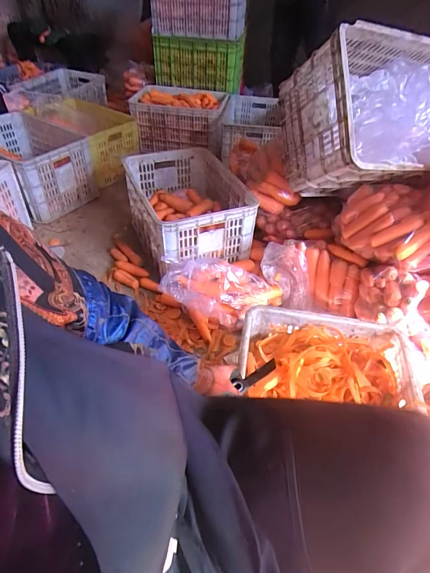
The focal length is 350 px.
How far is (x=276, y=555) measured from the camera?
11.88 inches

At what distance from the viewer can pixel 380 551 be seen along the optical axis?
0.273 m

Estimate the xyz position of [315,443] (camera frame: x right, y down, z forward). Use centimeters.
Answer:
(8.9, 13.8, 31.1)

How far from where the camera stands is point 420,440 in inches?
11.17

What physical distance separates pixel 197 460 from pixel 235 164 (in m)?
1.310

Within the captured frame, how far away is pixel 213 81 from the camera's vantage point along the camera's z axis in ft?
6.515

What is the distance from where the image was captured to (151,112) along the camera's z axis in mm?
1923

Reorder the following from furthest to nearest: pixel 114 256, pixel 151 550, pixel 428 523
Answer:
pixel 114 256, pixel 428 523, pixel 151 550

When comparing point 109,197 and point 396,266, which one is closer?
point 396,266

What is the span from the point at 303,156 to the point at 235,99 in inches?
50.37

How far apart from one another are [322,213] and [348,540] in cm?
106.3

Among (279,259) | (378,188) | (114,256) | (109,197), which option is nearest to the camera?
(378,188)

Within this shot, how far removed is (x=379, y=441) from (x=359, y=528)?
0.068 m

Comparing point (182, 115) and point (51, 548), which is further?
point (182, 115)

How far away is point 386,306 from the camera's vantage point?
3.125ft

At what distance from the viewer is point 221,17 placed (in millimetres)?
1646

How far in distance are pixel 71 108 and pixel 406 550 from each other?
90.53 inches

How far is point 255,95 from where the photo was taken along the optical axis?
207.9 cm

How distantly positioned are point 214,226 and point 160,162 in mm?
464

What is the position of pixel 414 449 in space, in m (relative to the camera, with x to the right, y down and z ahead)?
(0.158, 0.130, 0.281)

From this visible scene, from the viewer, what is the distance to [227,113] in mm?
2201

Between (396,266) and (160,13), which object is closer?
(396,266)

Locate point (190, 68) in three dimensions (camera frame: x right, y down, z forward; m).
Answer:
(-0.140, -1.224, 1.987)
